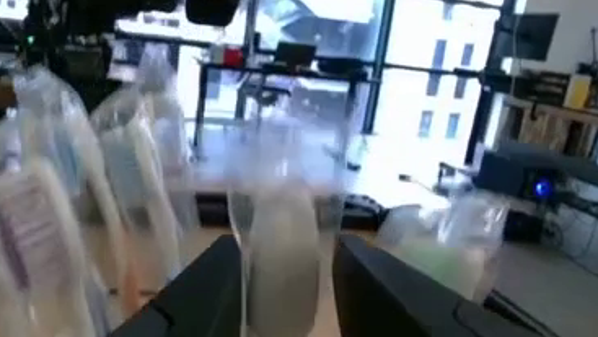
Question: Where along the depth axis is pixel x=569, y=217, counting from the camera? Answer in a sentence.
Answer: Pixel x=569, y=217 lies at roughly 3.40 metres from the camera.

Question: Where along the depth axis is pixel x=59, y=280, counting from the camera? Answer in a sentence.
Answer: Pixel x=59, y=280 lies at roughly 0.12 metres from the camera.

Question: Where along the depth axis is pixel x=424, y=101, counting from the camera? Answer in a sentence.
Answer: Pixel x=424, y=101 lies at roughly 5.07 metres from the camera.

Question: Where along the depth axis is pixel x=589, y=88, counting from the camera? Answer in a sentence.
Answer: Pixel x=589, y=88 lies at roughly 3.32 metres from the camera.

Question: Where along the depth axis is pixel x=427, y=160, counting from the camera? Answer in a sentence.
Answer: Pixel x=427, y=160 lies at roughly 4.53 metres from the camera.

